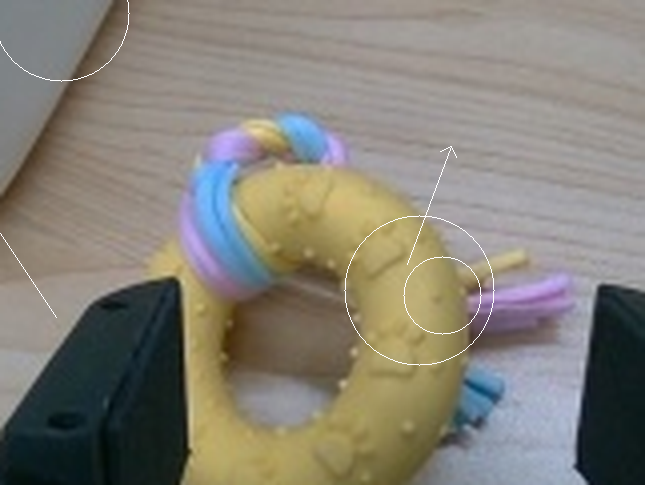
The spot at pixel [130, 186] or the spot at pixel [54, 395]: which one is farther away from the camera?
The spot at pixel [130, 186].
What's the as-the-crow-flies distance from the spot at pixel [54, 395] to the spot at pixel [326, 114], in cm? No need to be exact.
15 centimeters.
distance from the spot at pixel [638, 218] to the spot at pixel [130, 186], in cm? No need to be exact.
12 centimeters.
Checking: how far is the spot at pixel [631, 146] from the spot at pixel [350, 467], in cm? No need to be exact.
12 centimeters.
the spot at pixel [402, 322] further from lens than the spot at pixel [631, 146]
No.
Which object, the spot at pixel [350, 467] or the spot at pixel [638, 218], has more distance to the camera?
The spot at pixel [638, 218].
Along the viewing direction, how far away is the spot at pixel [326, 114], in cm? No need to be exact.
22 centimeters.
